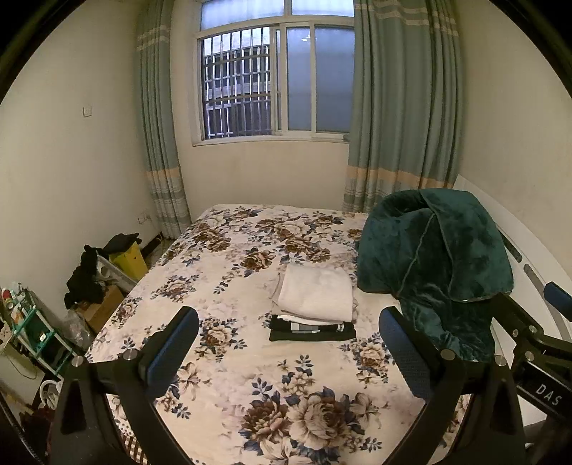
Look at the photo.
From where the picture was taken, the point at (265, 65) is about 1.44 meters away.
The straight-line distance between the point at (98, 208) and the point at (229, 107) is 1.48 meters.
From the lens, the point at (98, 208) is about 1.30 meters away.
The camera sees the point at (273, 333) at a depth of 0.66 meters.
